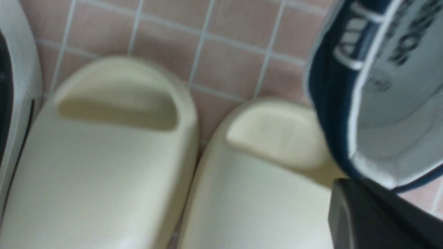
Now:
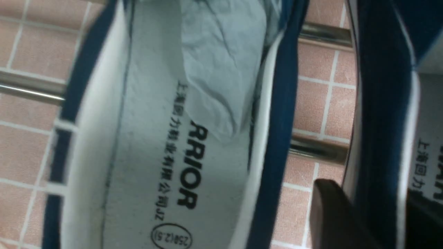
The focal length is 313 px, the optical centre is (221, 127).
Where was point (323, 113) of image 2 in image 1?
out of view
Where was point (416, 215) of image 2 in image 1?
on the gripper
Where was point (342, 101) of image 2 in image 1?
out of view
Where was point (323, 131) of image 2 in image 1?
out of view
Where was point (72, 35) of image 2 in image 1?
out of view
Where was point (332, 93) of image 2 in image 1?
out of view
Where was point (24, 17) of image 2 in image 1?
out of view
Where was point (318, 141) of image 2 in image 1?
out of view
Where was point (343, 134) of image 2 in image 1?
out of view
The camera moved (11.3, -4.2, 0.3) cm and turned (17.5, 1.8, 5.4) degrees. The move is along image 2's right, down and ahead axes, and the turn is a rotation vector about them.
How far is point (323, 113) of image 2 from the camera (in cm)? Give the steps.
Match in image 1: out of view, so can't triangulate
Depth by eye ~ 22.7 cm
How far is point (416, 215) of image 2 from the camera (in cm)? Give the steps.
Match in image 1: it moves with the camera, so can't triangulate
Depth by eye ~ 9.3 cm
